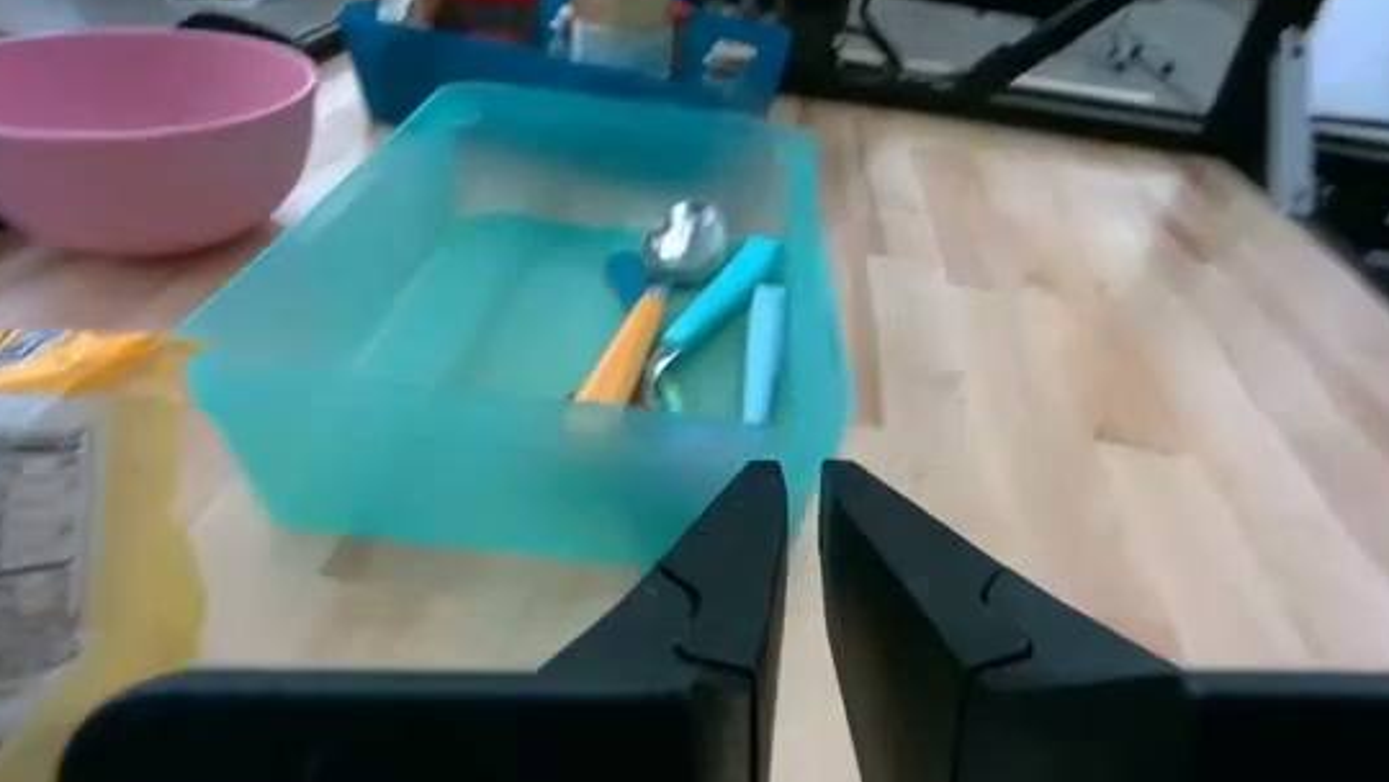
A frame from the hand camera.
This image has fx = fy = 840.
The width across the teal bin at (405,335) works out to 18 cm.
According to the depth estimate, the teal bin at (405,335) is 35 cm from the camera.
